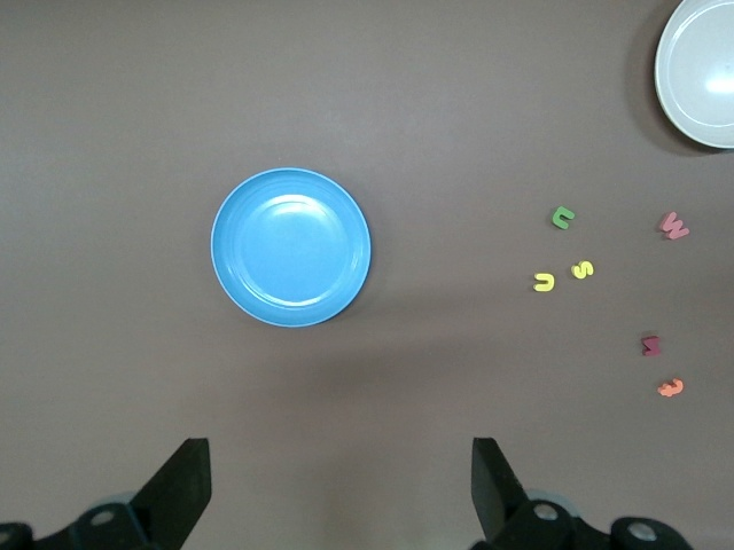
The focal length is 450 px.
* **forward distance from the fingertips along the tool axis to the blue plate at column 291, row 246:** 40.9 cm.
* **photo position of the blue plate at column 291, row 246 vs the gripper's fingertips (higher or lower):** Higher.
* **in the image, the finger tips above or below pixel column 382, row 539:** Above.
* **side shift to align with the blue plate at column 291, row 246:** Left: 9.0 cm.
